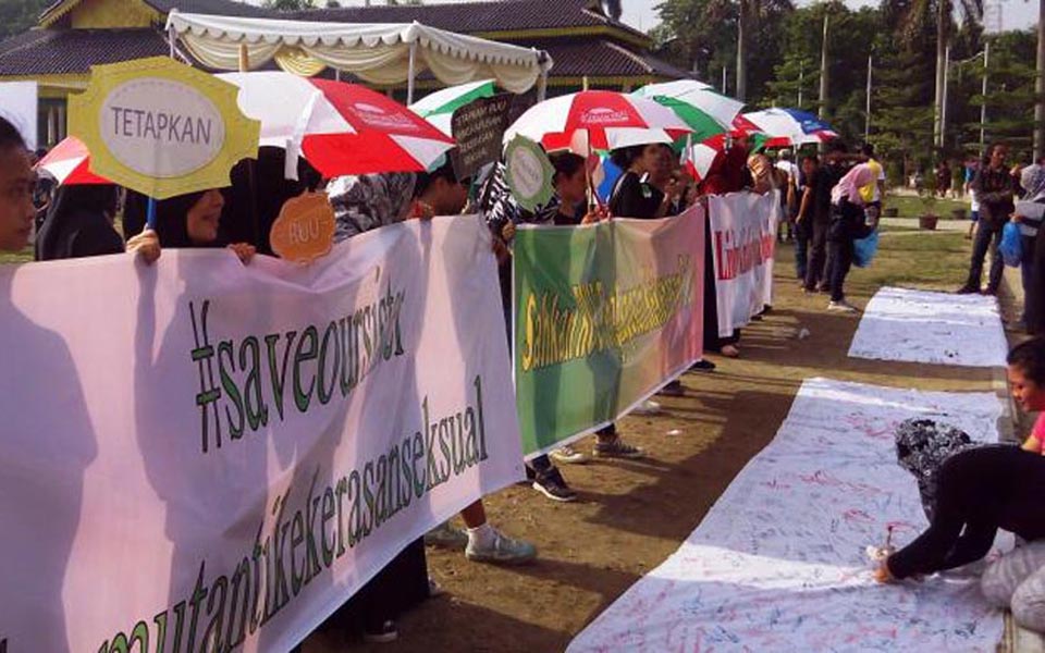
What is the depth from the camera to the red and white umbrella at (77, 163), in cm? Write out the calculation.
Edge pixels: (36, 166), (112, 182)
True size parallel to the image plane ≈ 21.0 cm
Apparent size = √((112 - 36)² + (182 - 166)²) = 78 px
Focal length ≈ 1060 px
Distance = focal length × true size / apparent size = 1060 × 21.0 / 78 = 285.4 cm
